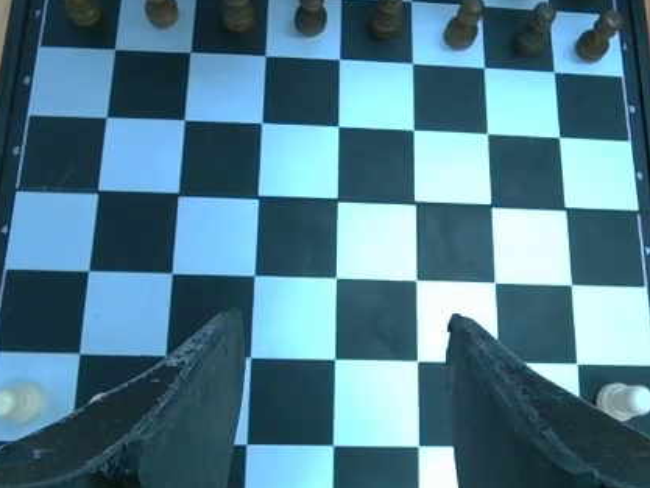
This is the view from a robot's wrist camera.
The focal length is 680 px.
Does the gap between the lens and the spot at (x=113, y=78) exceed 18 centimetres? Return a boolean. -> True
What is the direct line distance between the spot at (x=180, y=153) and the spot at (x=591, y=78), in cm? No need to be exact. -> The distance is about 20 centimetres.
how far away is the spot at (x=279, y=270) from the camera in this shot
Give it in cm. No need to be exact. -> About 30 centimetres.
Find the distance between the spot at (x=310, y=323) and the camera. Give it in cm. No need to be exact. -> Estimated at 29 centimetres.
Can you estimate how far the spot at (x=113, y=78) is from the spot at (x=310, y=323), in cm? No need to be exact. -> I get 15 centimetres.
Measure the straight-line distance from the spot at (x=533, y=287) to the spot at (x=279, y=270). Give it in cm. No need to be exact. -> Approximately 11 centimetres.
How far is the spot at (x=334, y=53) from me, looking through this camera, in cm? No need to be exact. -> That's 33 centimetres.
Judge whether the spot at (x=533, y=287) lies more than 20 centimetres away from the camera. Return a boolean. -> True
